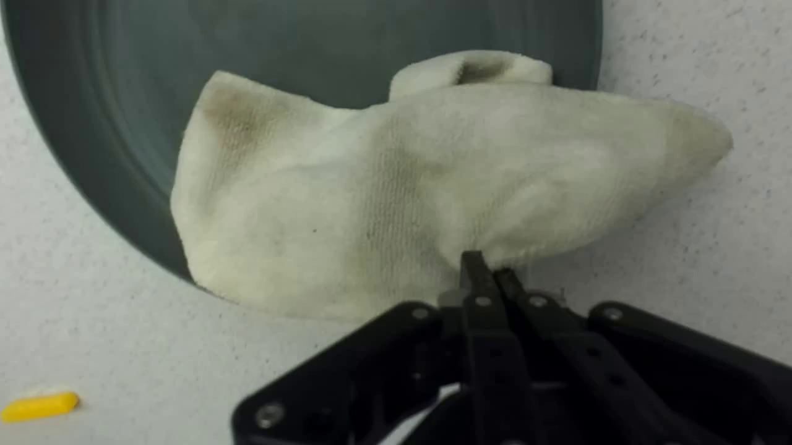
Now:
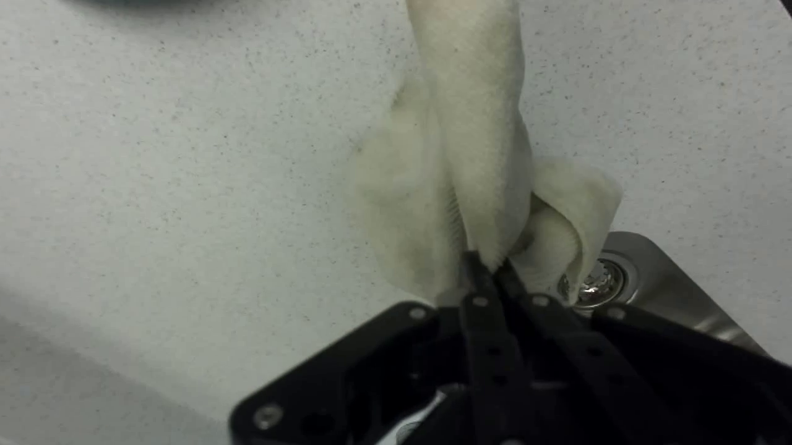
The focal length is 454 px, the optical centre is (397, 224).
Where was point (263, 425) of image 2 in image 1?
on the gripper
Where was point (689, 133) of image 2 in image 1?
out of view
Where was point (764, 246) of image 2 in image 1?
out of view
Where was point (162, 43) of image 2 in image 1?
hidden
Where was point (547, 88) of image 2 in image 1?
out of view
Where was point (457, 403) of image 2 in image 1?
on the gripper
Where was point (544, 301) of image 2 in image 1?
on the gripper
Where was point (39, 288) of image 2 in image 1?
out of view
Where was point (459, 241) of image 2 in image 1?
moved
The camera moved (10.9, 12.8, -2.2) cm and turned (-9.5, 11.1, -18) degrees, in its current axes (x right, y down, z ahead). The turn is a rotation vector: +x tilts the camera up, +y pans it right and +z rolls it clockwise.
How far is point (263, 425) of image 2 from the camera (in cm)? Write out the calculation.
Match in image 1: it moves with the camera, so can't triangulate
Depth ≈ 8.4 cm
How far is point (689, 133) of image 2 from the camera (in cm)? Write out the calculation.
Match in image 1: out of view, so can't triangulate
Depth ≈ 32.7 cm
